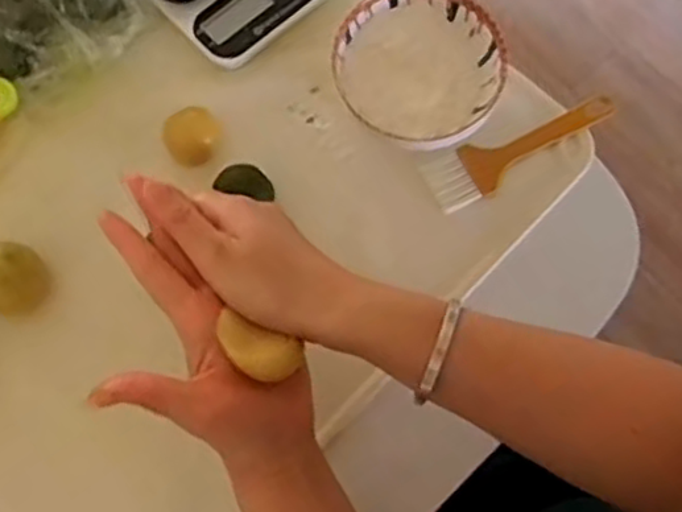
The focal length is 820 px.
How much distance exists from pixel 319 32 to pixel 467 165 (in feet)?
0.49

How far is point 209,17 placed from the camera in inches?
23.63

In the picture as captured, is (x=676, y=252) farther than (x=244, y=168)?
Yes

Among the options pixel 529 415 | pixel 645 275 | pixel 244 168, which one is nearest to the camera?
pixel 529 415

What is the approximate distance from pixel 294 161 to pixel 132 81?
5.14 inches

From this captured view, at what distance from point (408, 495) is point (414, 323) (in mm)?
200

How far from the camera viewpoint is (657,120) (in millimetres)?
1418

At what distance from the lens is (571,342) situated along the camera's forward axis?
0.43 m

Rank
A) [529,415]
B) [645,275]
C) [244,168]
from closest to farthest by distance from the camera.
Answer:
[529,415], [244,168], [645,275]

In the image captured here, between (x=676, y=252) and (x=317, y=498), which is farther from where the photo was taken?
(x=676, y=252)

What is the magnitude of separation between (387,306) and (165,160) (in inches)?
9.44

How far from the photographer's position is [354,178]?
578mm

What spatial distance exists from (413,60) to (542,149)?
0.370 ft

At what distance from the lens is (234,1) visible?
0.60 meters

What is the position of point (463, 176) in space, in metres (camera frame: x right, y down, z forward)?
(0.087, -0.057, 0.581)

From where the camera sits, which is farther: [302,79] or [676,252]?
[676,252]

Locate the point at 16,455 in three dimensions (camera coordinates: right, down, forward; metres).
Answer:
(-0.208, 0.128, 0.535)

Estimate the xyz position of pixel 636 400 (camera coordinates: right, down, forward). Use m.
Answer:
(0.150, 0.074, 0.411)

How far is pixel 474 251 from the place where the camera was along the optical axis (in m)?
0.57

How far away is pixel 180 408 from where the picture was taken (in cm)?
41.3

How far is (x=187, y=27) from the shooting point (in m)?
0.60

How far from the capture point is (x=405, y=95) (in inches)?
22.07

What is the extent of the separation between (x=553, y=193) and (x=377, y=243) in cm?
12.9
